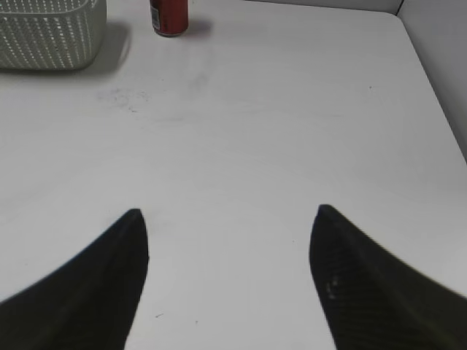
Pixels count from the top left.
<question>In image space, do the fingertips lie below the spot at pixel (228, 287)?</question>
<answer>No.</answer>
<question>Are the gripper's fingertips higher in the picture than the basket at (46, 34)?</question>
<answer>No.</answer>
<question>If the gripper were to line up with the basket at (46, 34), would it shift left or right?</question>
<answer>From what I can see, left.</answer>
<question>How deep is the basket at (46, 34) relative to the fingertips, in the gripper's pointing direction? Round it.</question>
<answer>Around 11in forward.</answer>
